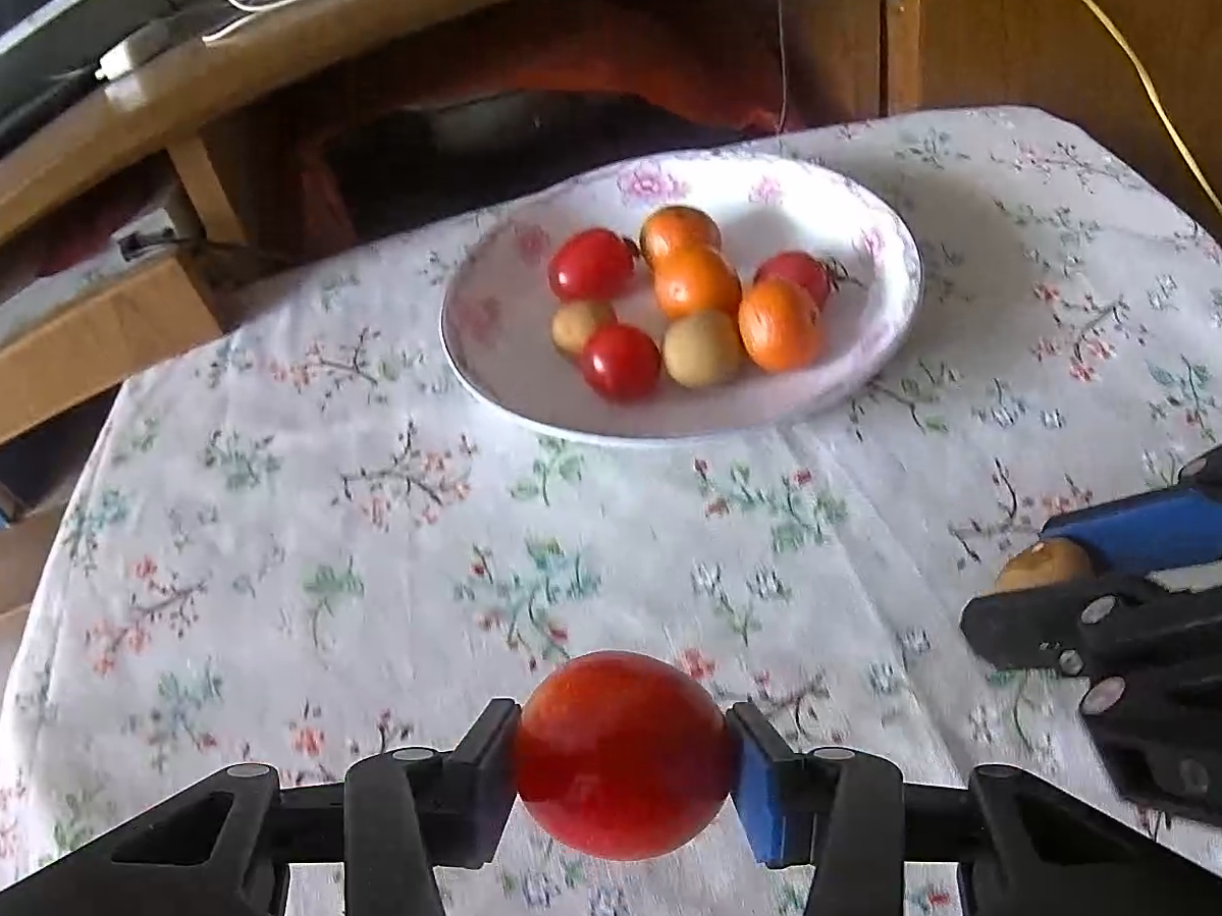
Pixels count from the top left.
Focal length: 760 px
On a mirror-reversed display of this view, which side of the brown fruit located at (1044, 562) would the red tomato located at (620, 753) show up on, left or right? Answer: right
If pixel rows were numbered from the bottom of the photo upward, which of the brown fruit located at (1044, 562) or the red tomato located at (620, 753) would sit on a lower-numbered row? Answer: the red tomato
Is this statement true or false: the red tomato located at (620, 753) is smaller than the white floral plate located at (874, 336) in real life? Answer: true
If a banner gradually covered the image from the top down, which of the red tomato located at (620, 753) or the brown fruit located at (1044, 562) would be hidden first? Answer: the brown fruit
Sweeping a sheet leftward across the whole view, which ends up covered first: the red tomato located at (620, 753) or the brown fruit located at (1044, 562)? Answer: the brown fruit
